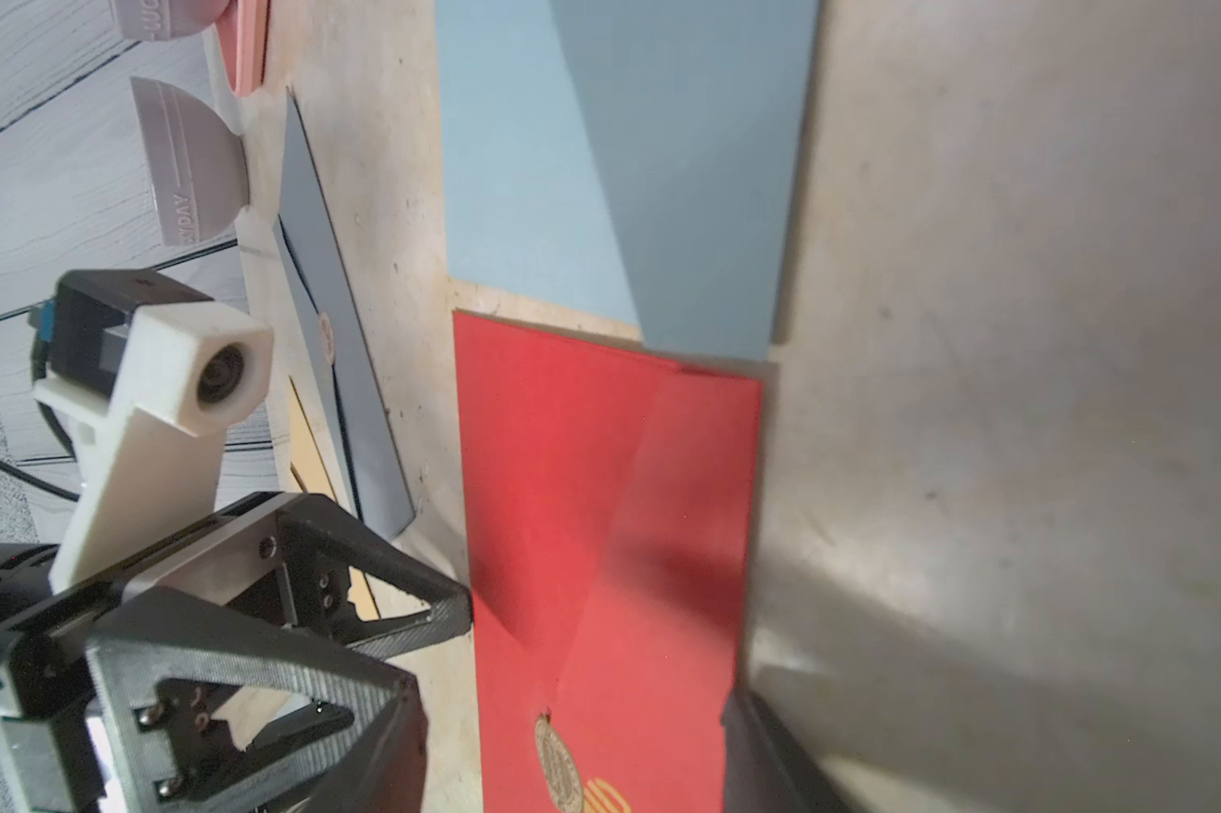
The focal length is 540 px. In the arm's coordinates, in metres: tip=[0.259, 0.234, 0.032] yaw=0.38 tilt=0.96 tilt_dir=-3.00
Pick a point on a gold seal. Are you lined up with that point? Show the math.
Gold seal: pixel (562, 779)
Spot straight below the gripper: (662, 659)
Gap right in the picture ≈ -0.035 m
Gap up in the picture ≈ -0.060 m
Picture right, in the arm's axes = (cos(yaw), sin(yaw)) = (cos(0.38), sin(0.38)) = (0.929, 0.371)
Picture up, in the arm's axes = (-sin(yaw), cos(yaw)) = (-0.371, 0.929)
Move = gap right × picture right + gap up × picture up = -0.035 × (0.929, 0.371) + (-0.060) × (-0.371, 0.929) = (-0.010, -0.069) m
Goal = tip + move = (0.259, 0.234) + (-0.010, -0.069) = (0.249, 0.165) m
Distance to move = √((-0.010)² + (-0.069)²) = 0.070 m
Lined up (within 0.02 m)? 0.070 ≥ 0.02, so no
